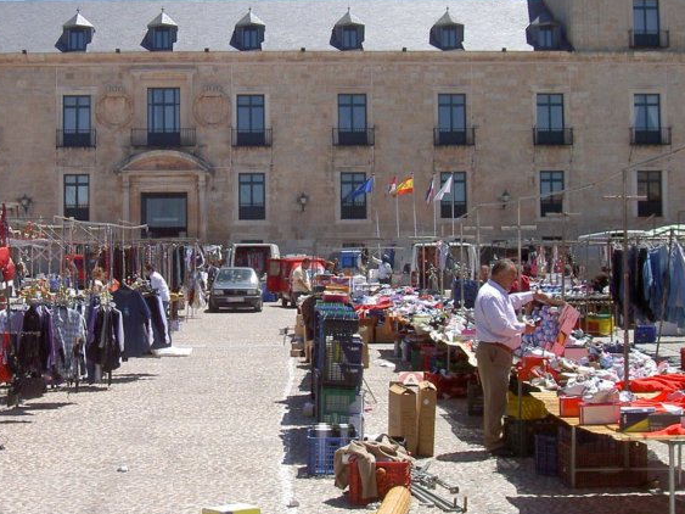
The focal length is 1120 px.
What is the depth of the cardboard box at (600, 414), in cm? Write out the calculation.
Edges: (579, 413), (621, 413)
True span ~ 26.7 cm
Span in pixels = 621 - 579 = 42 px
Depth = focal length * true span / span in pixels = 1120 * 26.7 / 42 = 712.0 cm
